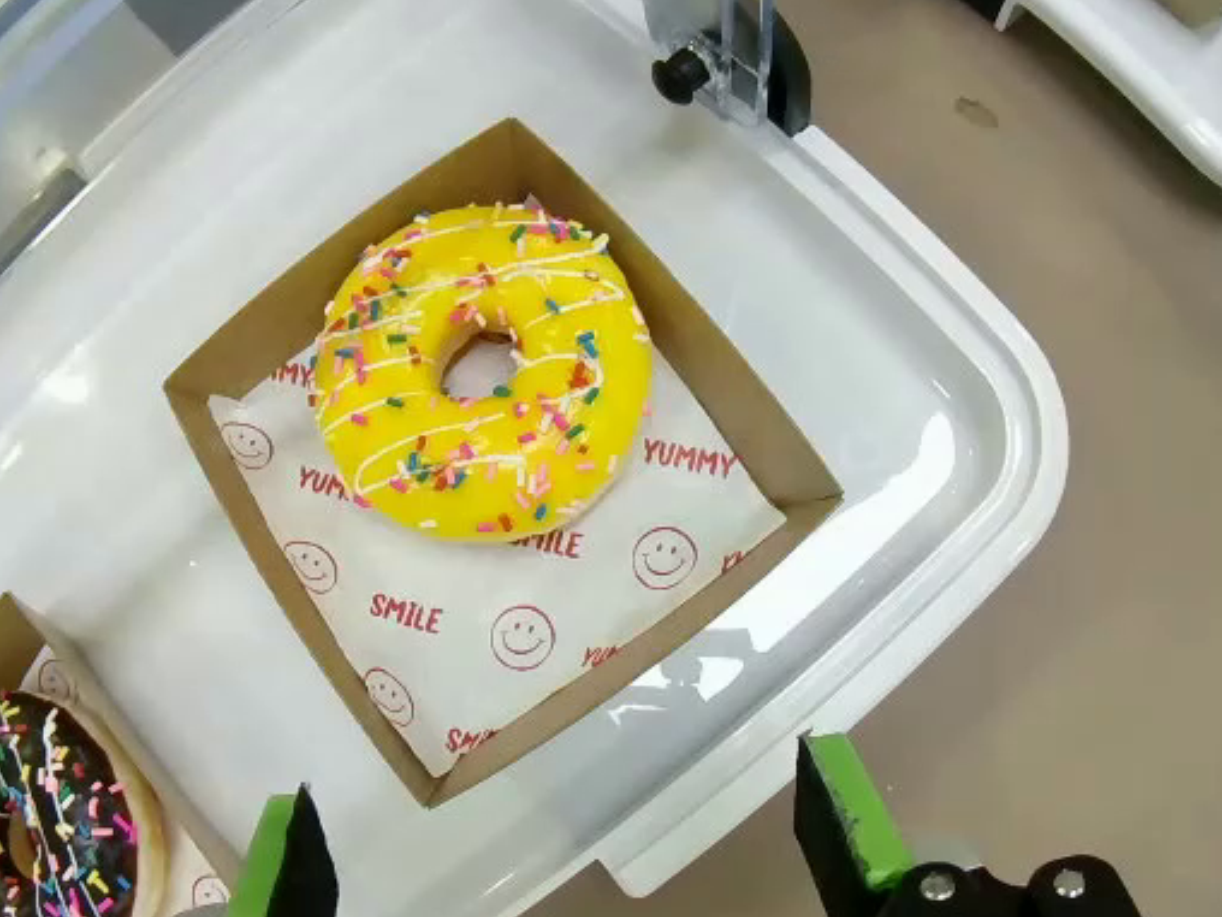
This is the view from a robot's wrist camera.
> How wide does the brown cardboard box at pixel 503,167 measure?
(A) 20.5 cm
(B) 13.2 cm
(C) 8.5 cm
B
